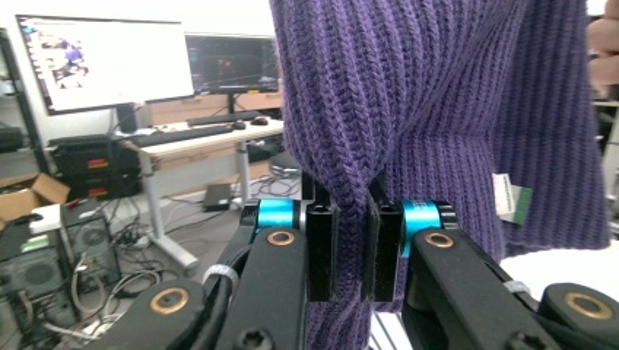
The z-distance from the camera to pixel (152, 21) is 5 ft.
The z-distance from the camera to pixel (124, 304) is 4 ft.
Pixel (124, 304) and pixel (81, 140) are 5 ft apart.
